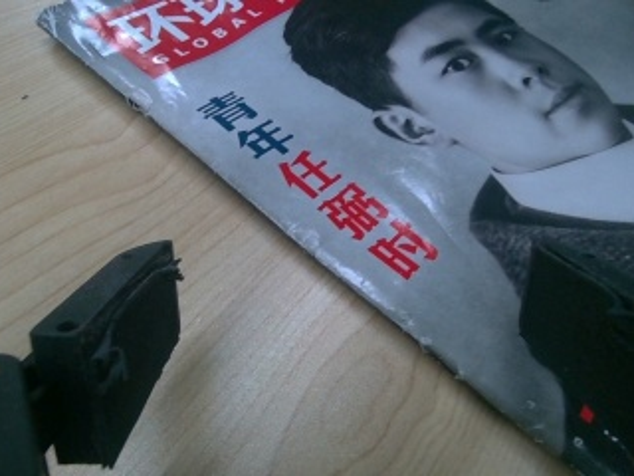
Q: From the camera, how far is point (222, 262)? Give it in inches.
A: I'd say 5.0 in.
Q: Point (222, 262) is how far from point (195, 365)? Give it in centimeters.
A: About 3.1 cm apart.
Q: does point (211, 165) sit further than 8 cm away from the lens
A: Yes
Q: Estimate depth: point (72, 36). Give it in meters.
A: 0.169 m or so.
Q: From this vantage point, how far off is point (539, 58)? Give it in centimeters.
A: The depth is 18.4 cm.
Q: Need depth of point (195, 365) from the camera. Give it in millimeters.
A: Close to 111 mm.
